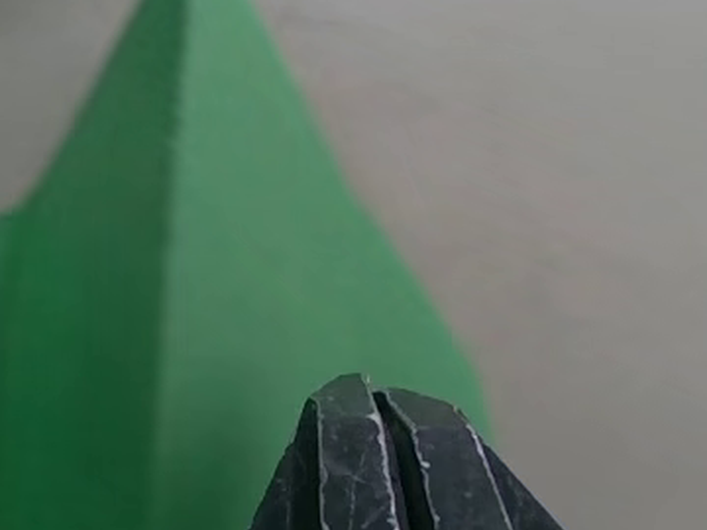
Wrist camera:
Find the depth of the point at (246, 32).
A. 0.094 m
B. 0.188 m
B
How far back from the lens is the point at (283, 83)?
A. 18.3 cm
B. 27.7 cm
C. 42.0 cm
A
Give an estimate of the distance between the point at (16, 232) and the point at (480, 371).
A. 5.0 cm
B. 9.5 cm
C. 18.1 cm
B
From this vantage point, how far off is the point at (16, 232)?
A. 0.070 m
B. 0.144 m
B
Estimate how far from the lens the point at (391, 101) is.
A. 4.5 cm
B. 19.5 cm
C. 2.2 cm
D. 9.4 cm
B
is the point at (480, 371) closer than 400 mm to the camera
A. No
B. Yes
B
